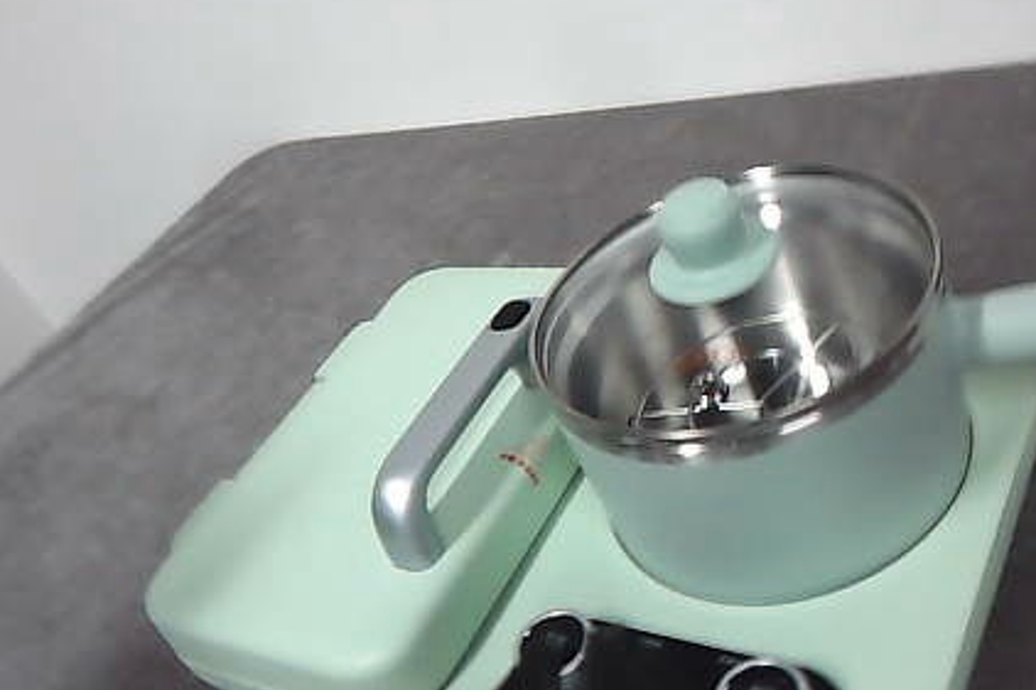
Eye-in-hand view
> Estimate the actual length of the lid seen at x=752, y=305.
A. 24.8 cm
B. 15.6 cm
B. 15.6 cm
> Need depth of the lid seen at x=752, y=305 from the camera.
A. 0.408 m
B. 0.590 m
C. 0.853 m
A. 0.408 m
